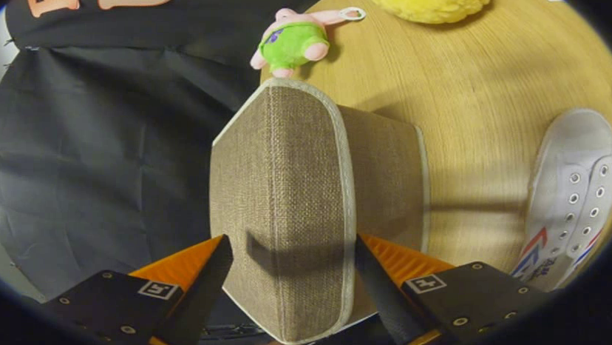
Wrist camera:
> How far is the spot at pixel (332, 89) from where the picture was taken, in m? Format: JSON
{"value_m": 0.381}
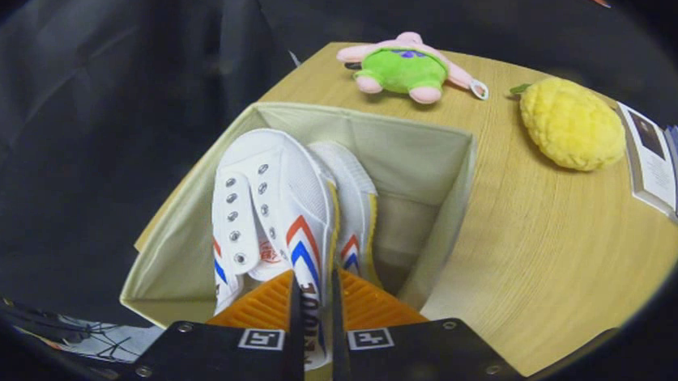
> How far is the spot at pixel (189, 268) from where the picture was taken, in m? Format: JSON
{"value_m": 0.207}
